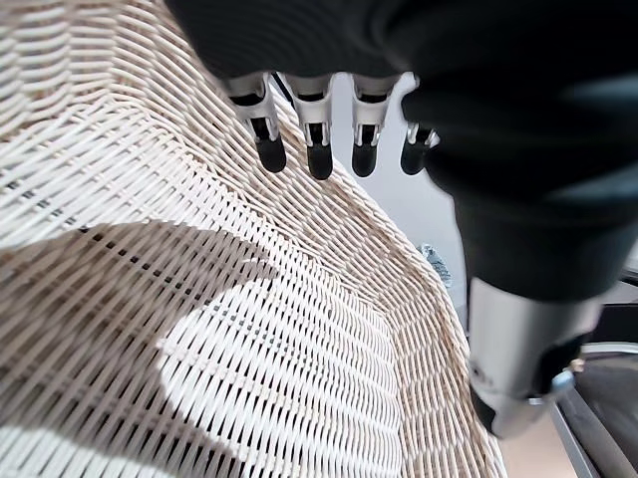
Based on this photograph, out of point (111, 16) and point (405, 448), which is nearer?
point (111, 16)

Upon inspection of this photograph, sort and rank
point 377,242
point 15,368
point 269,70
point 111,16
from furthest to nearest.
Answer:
point 377,242, point 111,16, point 15,368, point 269,70

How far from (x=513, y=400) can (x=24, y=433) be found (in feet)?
0.456

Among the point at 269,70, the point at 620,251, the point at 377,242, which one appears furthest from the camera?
the point at 377,242

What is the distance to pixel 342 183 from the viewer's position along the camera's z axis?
0.785ft

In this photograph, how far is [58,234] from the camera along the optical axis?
13.4cm

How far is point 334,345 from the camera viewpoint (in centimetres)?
24.2

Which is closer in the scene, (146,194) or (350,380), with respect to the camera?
(146,194)

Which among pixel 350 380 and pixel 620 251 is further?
pixel 350 380

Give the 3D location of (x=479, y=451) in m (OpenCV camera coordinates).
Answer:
(0.104, 0.132, 0.213)

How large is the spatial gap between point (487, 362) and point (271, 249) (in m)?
0.190

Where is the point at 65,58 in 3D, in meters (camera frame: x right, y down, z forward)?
(-0.119, -0.091, 0.142)

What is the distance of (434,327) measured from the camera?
0.948ft

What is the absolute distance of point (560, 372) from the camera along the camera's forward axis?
0.214ft

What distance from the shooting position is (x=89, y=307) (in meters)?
0.129

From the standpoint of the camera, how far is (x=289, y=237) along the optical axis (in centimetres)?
26.2

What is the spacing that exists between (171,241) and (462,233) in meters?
0.168

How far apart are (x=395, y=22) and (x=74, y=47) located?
0.549 ft

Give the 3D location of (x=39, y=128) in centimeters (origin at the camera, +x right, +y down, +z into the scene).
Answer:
(-13.5, -6.1, 14.7)

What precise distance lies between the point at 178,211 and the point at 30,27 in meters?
0.101

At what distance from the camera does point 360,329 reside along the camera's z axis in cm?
27.1

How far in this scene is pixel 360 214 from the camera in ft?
0.837

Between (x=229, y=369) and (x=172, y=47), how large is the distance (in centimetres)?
18.7
